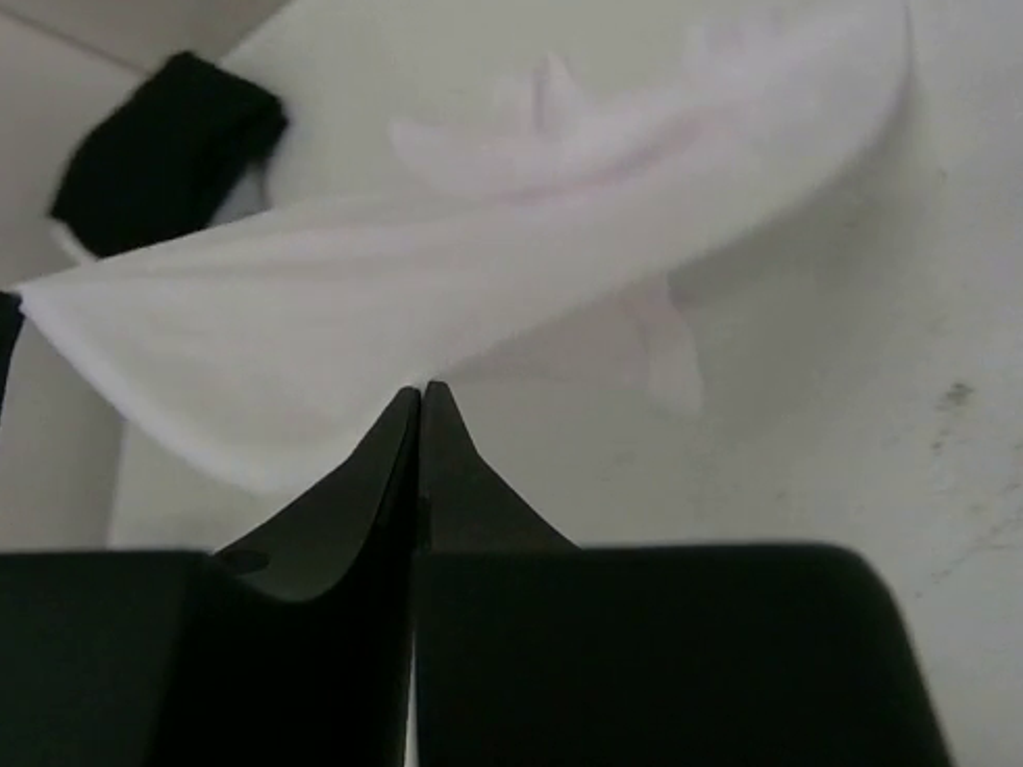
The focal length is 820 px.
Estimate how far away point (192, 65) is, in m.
0.761
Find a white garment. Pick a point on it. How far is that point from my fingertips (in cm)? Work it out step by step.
Where the fingertips would meet: at (424, 403), depth: about 14.9 cm
White garment: at (255, 340), depth: about 33.7 cm
Forward = object depth - fingertip depth = 33.7 - 14.9 = 18.8 cm
Right of the fingertips: about -7.6 cm
Down from the fingertips: about -0.1 cm
Total distance = sqrt(forward^2 + right^2 + down^2) = sqrt(18.8^2 + (-7.6)^2 + (-0.1)^2) = 20.3 cm
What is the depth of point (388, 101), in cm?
60.3
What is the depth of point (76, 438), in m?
0.823
